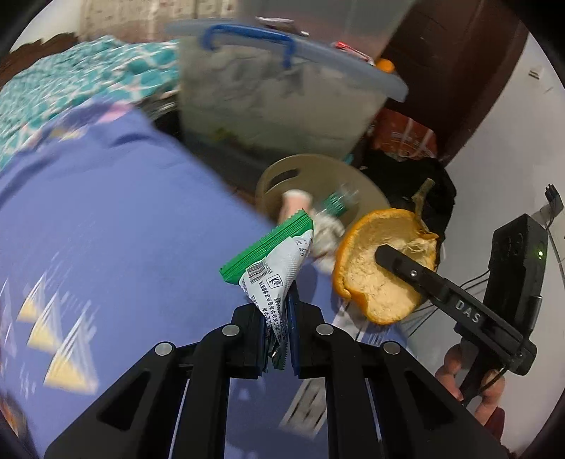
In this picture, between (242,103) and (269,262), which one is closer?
(269,262)

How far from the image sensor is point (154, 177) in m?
0.22

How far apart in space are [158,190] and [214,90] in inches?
9.89

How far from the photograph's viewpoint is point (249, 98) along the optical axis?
0.32m

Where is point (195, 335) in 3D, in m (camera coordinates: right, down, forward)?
(-0.065, 0.078, 0.150)

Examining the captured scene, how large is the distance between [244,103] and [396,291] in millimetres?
364

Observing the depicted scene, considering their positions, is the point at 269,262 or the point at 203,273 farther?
the point at 203,273

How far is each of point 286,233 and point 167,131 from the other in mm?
514

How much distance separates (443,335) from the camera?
480 mm

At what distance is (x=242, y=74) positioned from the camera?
28.3 centimetres

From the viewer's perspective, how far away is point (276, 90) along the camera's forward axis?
28.9 cm

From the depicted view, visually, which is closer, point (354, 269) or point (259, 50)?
point (354, 269)

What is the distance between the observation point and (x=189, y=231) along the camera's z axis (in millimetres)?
195

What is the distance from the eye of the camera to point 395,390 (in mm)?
45

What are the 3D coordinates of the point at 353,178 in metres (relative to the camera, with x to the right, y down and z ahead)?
(0.132, -0.100, 0.350)

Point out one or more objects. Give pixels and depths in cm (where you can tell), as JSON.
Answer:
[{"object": "teal patterned blanket", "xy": [71, 81]}, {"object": "peel", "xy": [380, 271], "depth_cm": 17.0}, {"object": "large translucent storage box", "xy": [275, 102], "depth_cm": 30.8}, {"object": "dark wooden cabinet", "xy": [459, 71]}, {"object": "purple bedspread", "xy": [123, 211], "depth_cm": 18.8}]

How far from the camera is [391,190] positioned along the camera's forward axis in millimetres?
650

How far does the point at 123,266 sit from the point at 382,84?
1.226 ft
